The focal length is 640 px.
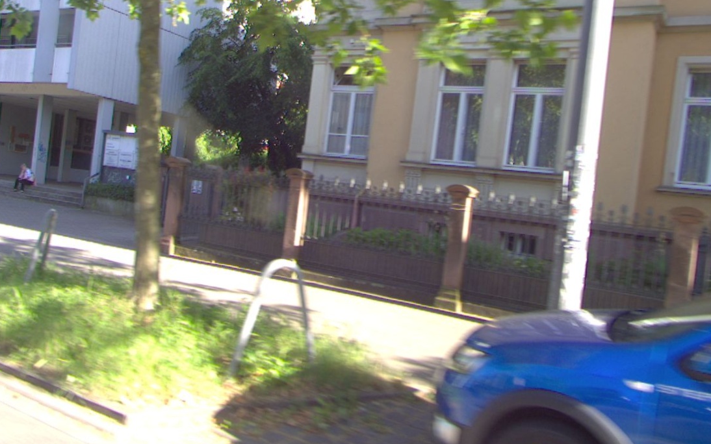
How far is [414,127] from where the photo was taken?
13.5 m

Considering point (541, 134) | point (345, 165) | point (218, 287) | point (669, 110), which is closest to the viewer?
point (218, 287)

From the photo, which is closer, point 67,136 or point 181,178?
point 181,178

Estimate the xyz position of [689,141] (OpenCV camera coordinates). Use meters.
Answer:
(6.28, -1.45, 12.23)

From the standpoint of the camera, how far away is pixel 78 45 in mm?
23508

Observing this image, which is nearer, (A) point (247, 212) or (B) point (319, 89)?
(A) point (247, 212)

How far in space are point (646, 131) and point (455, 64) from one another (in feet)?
31.4

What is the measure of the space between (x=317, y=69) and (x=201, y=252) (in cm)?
537

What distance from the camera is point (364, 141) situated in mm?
14822

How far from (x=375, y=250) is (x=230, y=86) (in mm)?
18765

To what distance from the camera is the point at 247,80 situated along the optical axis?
81.4 feet

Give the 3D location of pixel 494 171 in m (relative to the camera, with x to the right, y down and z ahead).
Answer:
(2.69, -0.94, 12.53)

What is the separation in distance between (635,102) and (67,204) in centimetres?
1912

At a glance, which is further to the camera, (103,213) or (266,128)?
(266,128)

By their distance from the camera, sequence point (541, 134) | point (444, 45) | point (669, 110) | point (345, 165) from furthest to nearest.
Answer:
1. point (345, 165)
2. point (541, 134)
3. point (669, 110)
4. point (444, 45)

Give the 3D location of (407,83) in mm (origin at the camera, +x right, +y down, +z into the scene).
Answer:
(1110, -2853, 13699)

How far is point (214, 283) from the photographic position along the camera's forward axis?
9533 millimetres

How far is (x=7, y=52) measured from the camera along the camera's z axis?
25850mm

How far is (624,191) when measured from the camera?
37.7 ft

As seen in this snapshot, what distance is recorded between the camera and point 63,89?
26.2 m

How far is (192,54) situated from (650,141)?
19.9 m

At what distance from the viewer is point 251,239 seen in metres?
12.3

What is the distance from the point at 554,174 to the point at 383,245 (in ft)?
12.1
